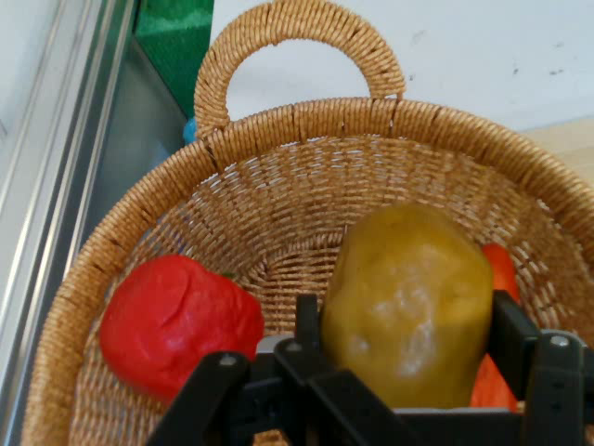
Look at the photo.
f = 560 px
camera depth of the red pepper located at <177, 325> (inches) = 9.8
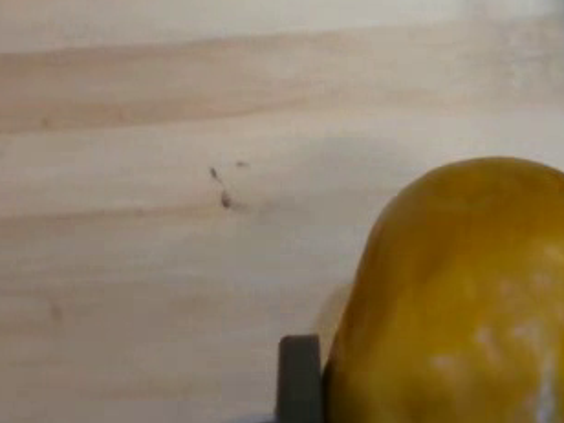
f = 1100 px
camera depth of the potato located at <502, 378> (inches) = 5.9
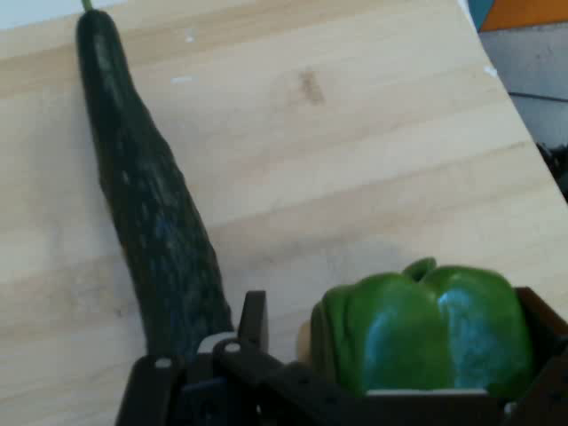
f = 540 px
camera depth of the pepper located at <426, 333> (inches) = 6.5
